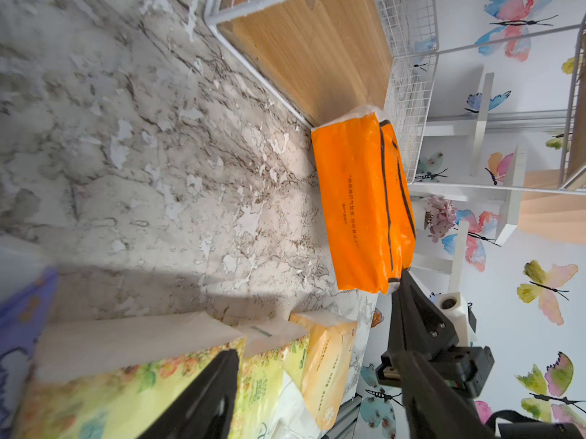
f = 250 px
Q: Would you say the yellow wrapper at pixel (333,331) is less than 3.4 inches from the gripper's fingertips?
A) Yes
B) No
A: B)
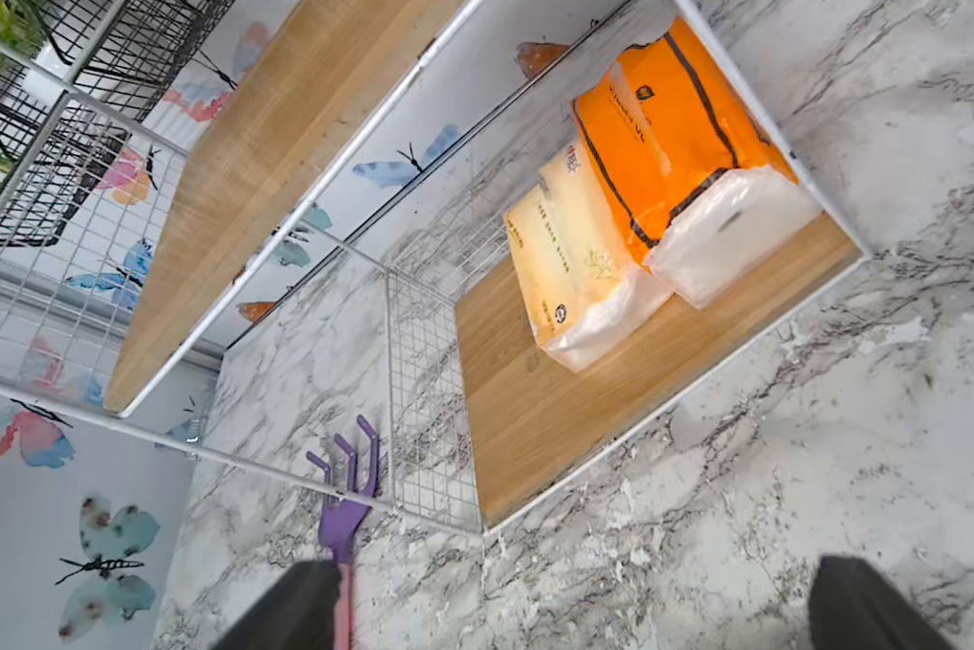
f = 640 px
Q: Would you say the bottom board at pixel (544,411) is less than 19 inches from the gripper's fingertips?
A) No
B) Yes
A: B)
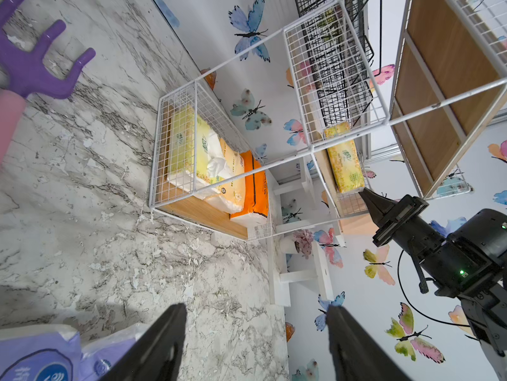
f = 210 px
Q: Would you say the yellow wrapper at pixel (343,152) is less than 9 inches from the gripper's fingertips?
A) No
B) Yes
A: A)
